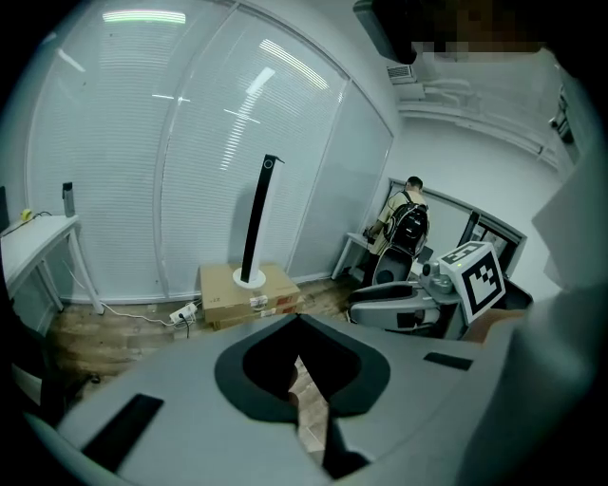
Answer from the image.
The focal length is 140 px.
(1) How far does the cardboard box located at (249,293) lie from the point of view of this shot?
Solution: 89.2 cm, roughly.
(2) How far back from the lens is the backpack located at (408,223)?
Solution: Roughly 98.8 cm.
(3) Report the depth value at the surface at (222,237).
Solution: Its depth is about 100.6 cm.
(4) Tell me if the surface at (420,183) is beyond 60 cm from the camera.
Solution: Yes.
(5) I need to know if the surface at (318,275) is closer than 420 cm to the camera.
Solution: Yes.
